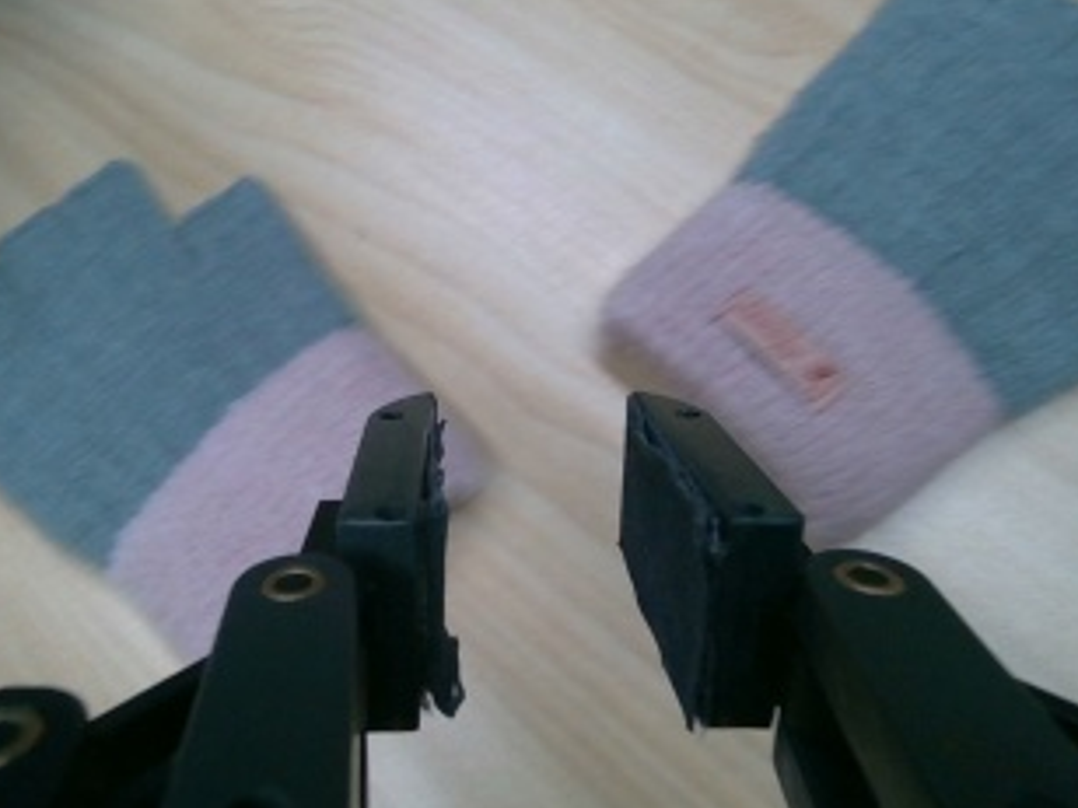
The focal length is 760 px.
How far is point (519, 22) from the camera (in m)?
0.229
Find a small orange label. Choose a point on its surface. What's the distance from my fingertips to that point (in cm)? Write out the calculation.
Where the fingertips would meet: at (528, 446), depth ≈ 11.2 cm
Small orange label: at (771, 334), depth ≈ 17.4 cm
Ahead = object depth − fingertip depth = 17.4 − 11.2 = 6.2 cm
Right of the fingertips ≈ 6.1 cm
Down from the fingertips ≈ -2.2 cm
Straight-line distance = √(ahead² + right² + down²) = √(6.2² + 6.1² + (-2.2)²) = 9.0 cm
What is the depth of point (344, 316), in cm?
19.4
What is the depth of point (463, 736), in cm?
17.2
